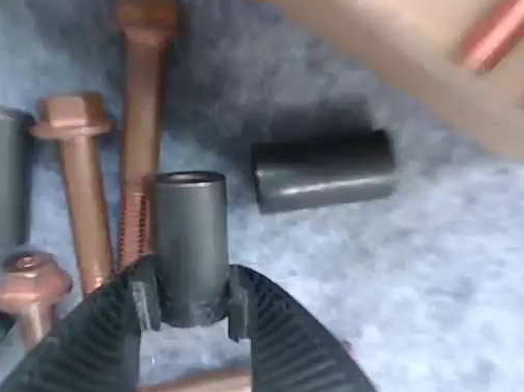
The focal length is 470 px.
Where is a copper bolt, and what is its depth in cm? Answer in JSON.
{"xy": [72, 118], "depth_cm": 11.4}
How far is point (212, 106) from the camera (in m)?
0.129
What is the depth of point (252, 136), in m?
0.130
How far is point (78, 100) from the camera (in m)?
0.114
